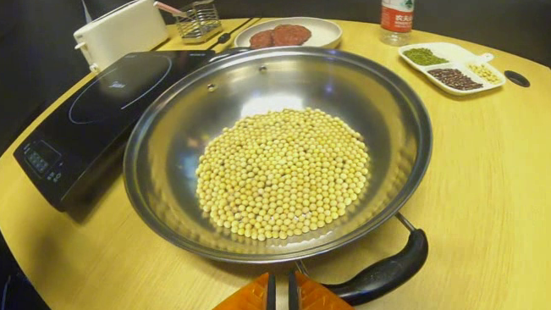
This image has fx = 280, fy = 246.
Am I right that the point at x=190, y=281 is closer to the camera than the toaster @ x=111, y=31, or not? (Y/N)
Y
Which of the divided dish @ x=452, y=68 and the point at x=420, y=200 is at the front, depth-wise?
the point at x=420, y=200
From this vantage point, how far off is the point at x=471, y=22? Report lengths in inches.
approximately 16.1 inches
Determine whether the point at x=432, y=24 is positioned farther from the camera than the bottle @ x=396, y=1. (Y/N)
Y
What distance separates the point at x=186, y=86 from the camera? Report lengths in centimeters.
approximately 29.6 centimeters
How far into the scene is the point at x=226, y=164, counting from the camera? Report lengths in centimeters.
approximately 27.3 centimeters
